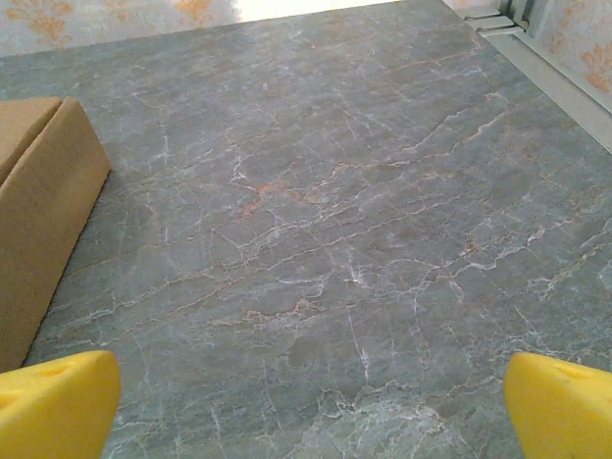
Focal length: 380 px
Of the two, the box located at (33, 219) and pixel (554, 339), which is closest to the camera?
pixel (554, 339)
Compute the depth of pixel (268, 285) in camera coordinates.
around 18.4 centimeters
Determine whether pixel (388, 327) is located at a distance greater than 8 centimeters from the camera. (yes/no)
yes
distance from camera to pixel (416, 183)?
around 22.1 centimeters
